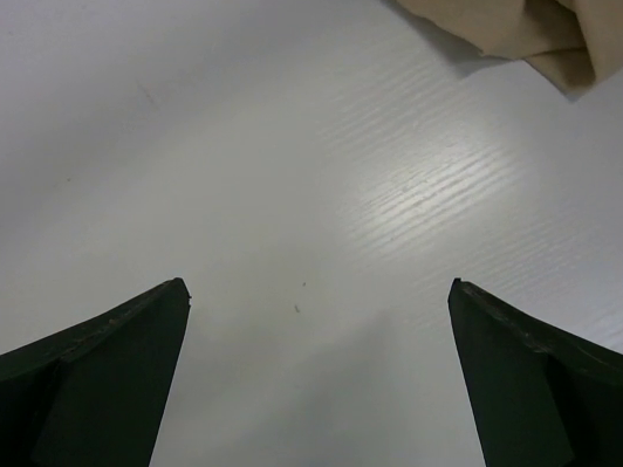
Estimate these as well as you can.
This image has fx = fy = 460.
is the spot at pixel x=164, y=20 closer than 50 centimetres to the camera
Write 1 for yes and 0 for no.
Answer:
1
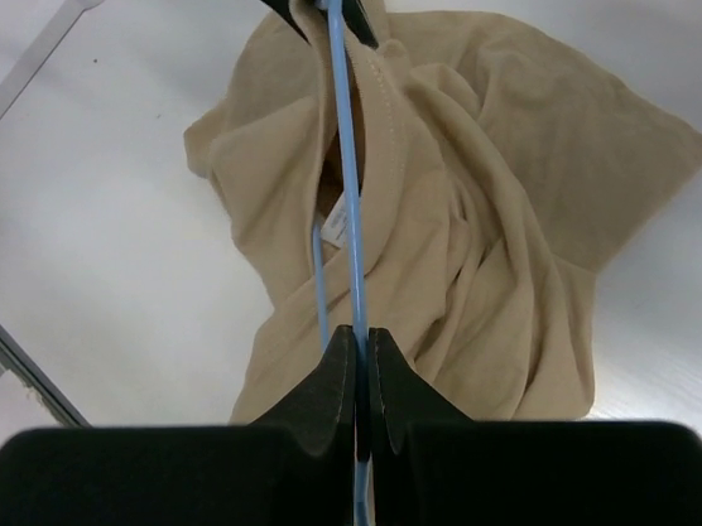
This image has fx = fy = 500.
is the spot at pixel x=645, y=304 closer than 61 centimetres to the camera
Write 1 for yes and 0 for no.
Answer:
1
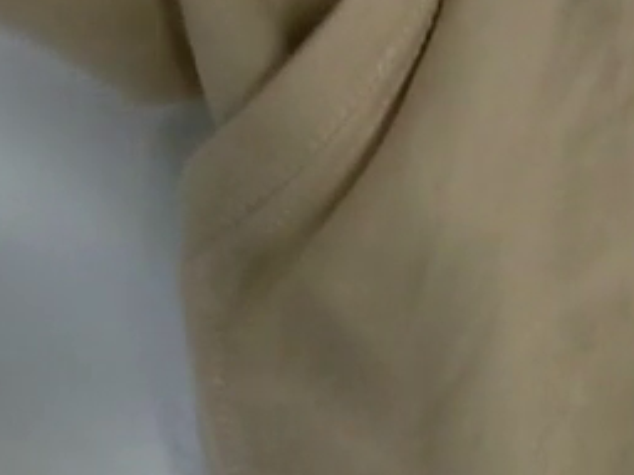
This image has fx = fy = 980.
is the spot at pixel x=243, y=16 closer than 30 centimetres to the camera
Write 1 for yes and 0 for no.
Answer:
1
